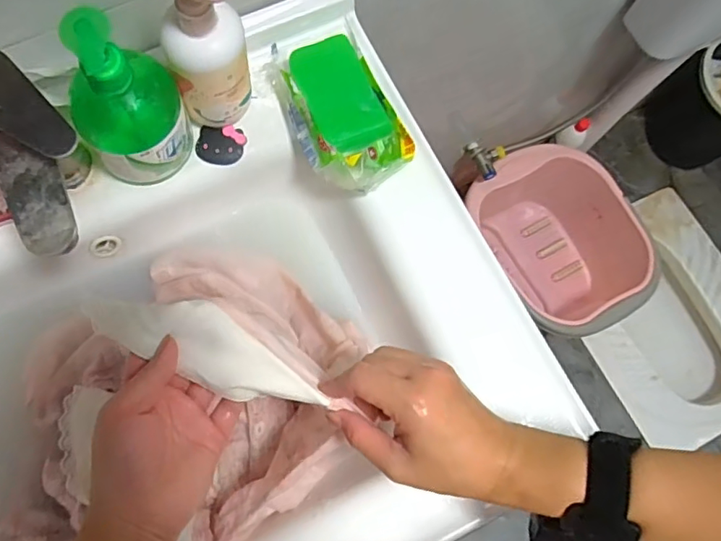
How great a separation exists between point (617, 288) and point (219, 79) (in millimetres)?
1164

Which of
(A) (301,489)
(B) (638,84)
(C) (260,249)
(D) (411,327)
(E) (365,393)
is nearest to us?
(E) (365,393)

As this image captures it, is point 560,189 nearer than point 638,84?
No

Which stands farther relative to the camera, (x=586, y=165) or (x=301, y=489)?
(x=586, y=165)

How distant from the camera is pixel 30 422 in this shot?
45.4cm

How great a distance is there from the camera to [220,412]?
0.36m

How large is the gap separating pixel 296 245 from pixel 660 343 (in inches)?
48.53

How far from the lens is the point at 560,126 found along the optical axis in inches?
50.82

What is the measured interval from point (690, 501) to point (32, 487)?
1.562 ft

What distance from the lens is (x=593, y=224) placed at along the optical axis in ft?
4.28

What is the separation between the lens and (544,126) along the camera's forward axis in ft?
4.30

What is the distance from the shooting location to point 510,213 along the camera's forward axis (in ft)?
4.61

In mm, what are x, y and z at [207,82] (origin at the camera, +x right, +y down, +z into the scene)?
(-119, -145, 413)

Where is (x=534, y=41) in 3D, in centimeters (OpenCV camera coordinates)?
(36.4, -48.3, 118.2)

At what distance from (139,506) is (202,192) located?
0.977 feet

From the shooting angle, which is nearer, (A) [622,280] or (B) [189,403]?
(B) [189,403]

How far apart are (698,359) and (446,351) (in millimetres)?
1227

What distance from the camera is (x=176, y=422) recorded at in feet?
1.11

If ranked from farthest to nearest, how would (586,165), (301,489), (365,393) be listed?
1. (586,165)
2. (301,489)
3. (365,393)

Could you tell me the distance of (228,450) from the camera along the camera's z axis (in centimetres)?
46.1

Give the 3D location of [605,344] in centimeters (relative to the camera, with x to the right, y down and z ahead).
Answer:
(56.3, 17.2, 131.0)

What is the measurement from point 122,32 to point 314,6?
0.19 m

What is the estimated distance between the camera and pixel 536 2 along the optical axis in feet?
3.74
